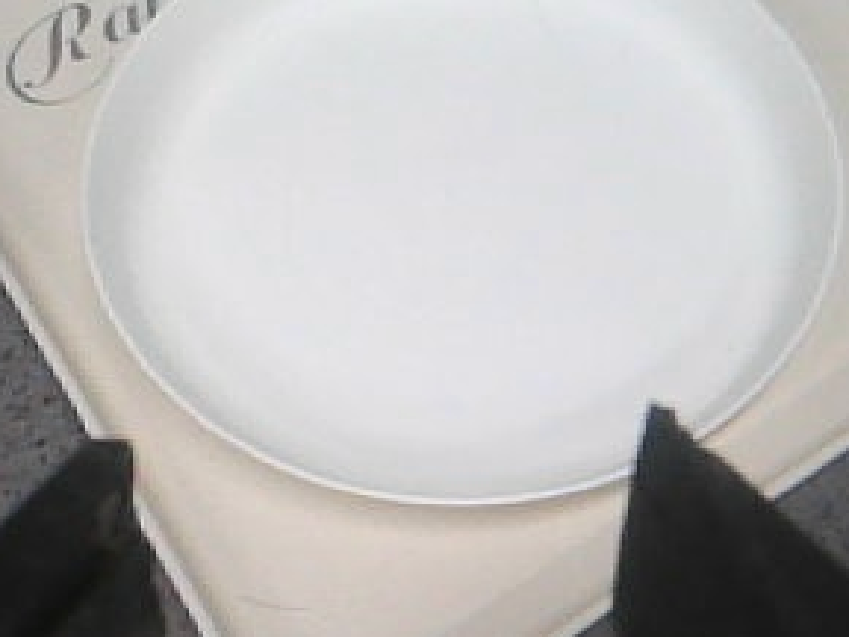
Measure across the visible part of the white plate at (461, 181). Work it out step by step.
Actual span: about 18.2 cm
Edge pixels: (84, 197), (838, 197)
Span in the image = 838 - 84 = 754 px
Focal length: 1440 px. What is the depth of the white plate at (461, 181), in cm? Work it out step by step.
Depth = focal length * actual span / span in the image = 1440 * 18.2 / 754 = 34.8 cm
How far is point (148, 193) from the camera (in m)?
0.36
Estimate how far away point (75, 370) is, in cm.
33.8
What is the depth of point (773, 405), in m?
0.33
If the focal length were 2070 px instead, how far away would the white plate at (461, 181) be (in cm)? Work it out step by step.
Depth = focal length * actual span / span in the image = 2070 * 18.2 / 754 = 50.0 cm
